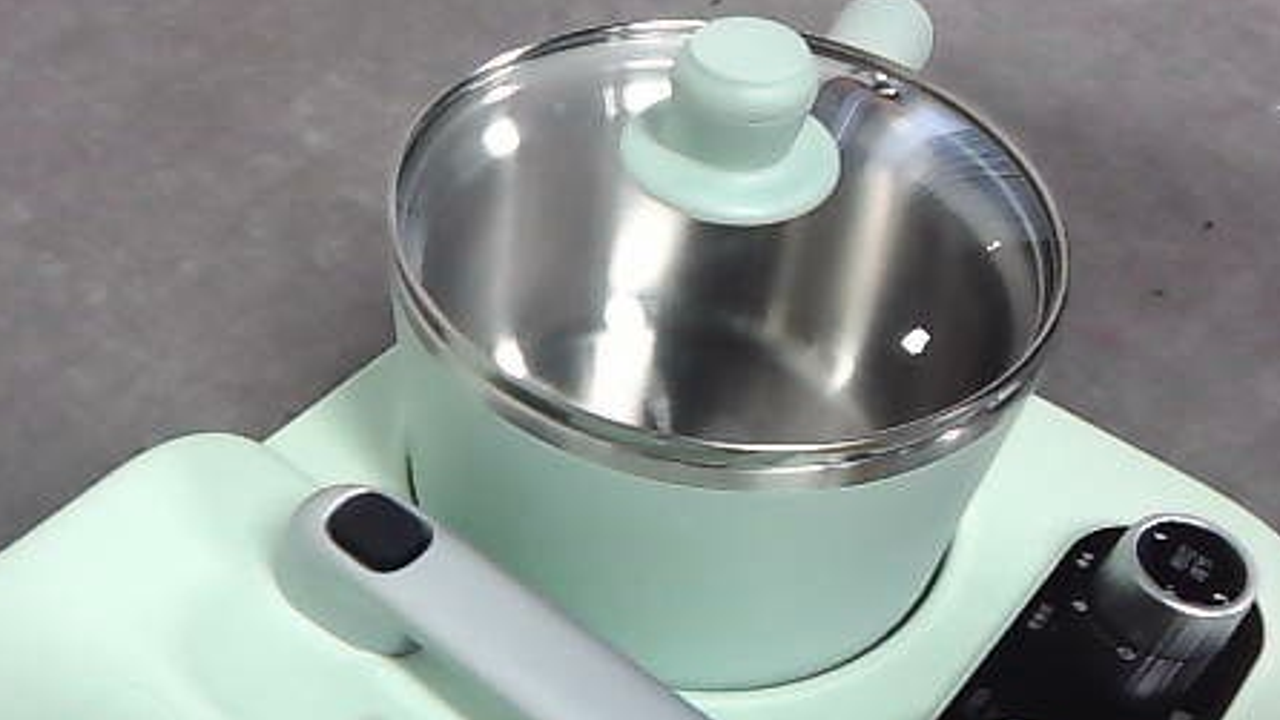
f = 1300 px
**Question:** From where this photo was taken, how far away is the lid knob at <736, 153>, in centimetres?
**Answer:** 28.3

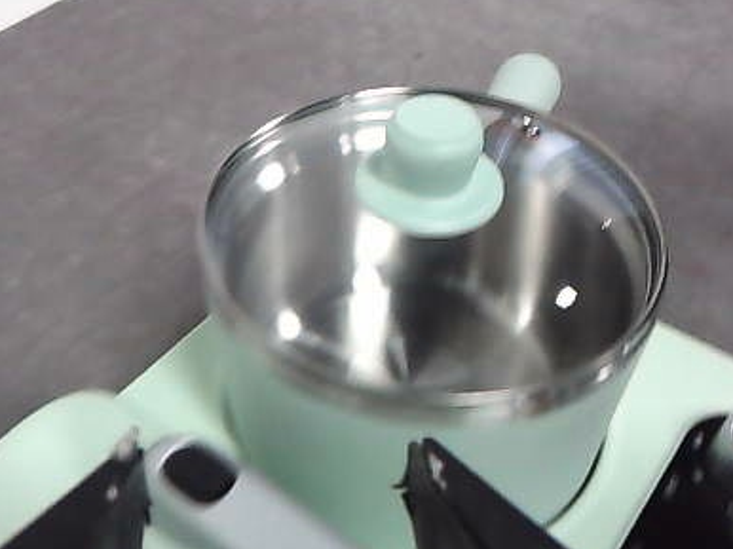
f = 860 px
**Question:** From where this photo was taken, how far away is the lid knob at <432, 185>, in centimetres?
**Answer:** 27.4

